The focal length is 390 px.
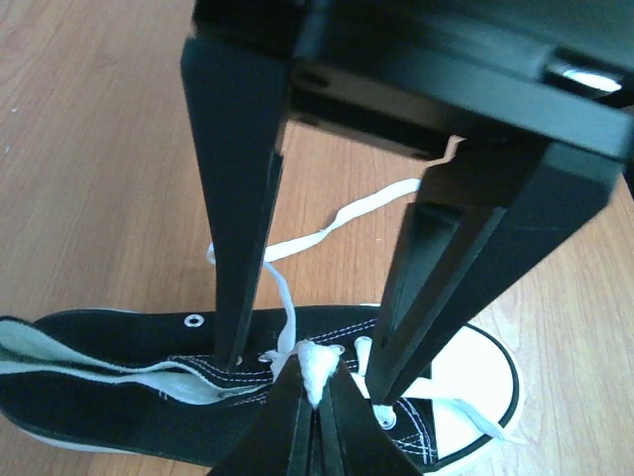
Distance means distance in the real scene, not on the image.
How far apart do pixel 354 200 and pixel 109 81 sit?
212 mm

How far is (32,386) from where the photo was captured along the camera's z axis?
0.16m

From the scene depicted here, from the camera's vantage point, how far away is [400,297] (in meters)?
0.12

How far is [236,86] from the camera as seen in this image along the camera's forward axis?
69 mm

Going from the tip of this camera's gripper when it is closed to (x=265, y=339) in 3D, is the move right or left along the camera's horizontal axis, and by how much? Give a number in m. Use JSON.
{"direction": "left", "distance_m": 0.023}

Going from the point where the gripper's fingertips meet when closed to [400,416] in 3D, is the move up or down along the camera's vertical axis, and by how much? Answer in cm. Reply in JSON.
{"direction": "down", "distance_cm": 4.8}

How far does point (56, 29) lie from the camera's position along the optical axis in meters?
0.32

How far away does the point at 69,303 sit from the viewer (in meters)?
0.22

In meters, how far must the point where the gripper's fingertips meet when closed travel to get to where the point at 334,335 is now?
0.10

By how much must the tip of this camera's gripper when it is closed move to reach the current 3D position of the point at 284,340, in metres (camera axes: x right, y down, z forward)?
(-0.013, 0.009, 0.072)

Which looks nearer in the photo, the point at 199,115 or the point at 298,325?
the point at 199,115

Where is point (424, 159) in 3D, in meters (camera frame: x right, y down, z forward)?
(0.036, -0.026, 0.125)

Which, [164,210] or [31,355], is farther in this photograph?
[164,210]

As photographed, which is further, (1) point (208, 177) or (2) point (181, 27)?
(2) point (181, 27)

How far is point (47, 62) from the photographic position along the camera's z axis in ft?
0.98

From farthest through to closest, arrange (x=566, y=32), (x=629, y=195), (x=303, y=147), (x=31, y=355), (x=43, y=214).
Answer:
(x=629, y=195), (x=303, y=147), (x=43, y=214), (x=31, y=355), (x=566, y=32)

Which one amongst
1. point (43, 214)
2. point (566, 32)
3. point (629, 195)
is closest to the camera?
point (566, 32)

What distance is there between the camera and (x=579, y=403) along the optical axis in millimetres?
231

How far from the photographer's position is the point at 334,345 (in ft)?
0.62

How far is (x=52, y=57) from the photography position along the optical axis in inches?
11.91

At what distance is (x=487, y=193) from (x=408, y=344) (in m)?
0.04

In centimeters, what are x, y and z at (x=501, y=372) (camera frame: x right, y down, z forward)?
(9.5, 6.6, 19.3)

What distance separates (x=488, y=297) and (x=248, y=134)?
0.06 meters

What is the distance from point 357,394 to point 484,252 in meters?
0.04

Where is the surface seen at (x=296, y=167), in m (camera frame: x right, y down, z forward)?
(-0.012, -0.053, 0.285)

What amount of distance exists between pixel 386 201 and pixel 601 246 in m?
0.17

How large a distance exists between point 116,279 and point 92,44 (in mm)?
214
